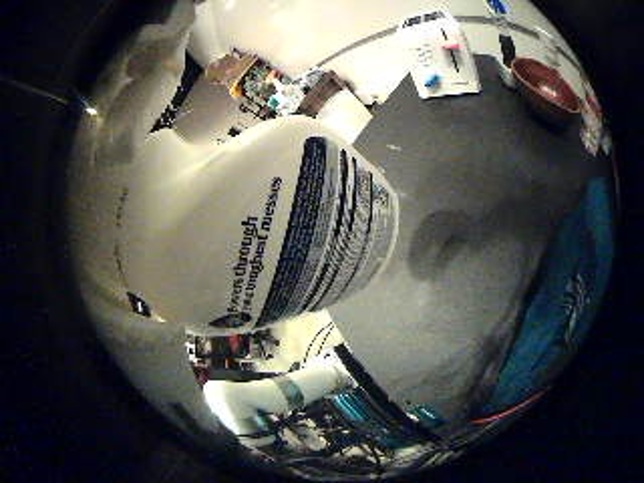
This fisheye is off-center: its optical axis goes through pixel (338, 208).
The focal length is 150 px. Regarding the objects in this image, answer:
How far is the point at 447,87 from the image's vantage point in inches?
9.93

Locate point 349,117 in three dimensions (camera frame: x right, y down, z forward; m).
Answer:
(0.037, -0.471, 0.756)

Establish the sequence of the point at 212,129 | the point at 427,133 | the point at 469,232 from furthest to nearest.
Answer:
the point at 212,129
the point at 427,133
the point at 469,232

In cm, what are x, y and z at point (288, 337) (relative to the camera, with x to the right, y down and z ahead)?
(-59.5, 147.6, 126.1)

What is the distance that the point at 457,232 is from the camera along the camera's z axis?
196mm

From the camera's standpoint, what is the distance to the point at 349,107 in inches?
30.62

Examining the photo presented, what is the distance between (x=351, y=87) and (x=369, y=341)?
1.42m

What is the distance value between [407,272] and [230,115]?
5.44m

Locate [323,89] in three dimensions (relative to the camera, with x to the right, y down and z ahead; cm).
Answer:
(-13.1, -76.8, 85.6)

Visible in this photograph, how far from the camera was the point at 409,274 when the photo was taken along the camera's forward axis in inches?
8.66

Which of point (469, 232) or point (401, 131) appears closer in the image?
point (469, 232)

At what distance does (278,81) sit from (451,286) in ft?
3.83

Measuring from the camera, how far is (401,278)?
22.5 cm

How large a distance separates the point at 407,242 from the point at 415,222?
38 mm

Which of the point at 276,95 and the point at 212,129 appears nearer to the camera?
the point at 276,95

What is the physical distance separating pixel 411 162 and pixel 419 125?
0.351 ft

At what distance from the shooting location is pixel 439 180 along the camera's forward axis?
0.24 meters

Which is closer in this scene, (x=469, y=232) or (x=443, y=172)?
(x=469, y=232)

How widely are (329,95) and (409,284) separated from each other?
1.12 meters

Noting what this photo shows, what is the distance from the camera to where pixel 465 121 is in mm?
235

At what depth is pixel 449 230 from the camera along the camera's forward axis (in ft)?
0.67

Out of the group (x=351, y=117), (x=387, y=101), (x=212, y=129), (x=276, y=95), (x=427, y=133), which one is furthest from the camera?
(x=212, y=129)

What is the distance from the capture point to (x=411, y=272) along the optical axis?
0.22 meters
